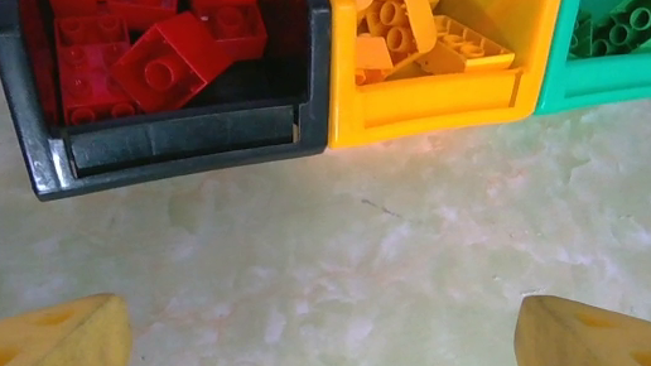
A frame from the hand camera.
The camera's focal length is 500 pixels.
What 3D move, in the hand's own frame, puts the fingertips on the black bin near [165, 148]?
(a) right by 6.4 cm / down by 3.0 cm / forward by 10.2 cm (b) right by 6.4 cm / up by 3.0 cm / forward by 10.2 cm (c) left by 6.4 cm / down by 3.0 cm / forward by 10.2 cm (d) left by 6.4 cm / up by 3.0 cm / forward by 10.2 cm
c
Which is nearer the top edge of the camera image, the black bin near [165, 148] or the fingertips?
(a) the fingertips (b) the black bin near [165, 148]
b
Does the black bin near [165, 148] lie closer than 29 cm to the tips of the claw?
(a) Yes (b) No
a
